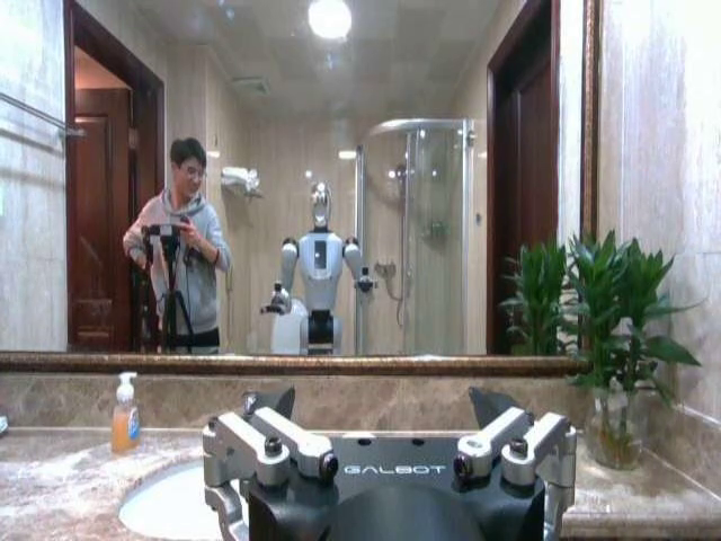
[request] Does the camera see the spot at (152, 170) at a greater distance than the spot at (568, 393)? Yes or no?
[reply] yes
[request] Could you estimate how far the spot at (192, 41) is from the camera?
[reply] About 2.13 m from the camera.
[request] How much distance separates the camera from the spot at (491, 60)?
[reply] About 1.91 m from the camera.
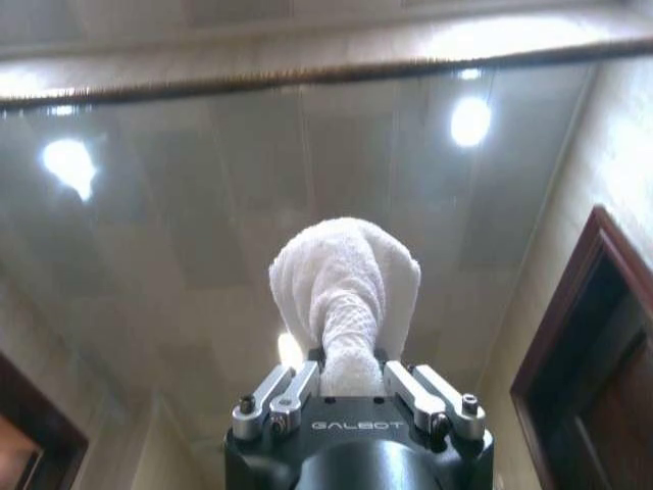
[request] Does the camera see the spot at (311, 113) at a greater distance than the spot at (516, 424)? Yes or no?
[reply] no
[request] Could you estimate how far the spot at (8, 399) is from the camera?
[reply] About 1.23 m from the camera.
[request] How much distance separates the camera from the spot at (552, 361)?
[reply] About 1.14 m from the camera.
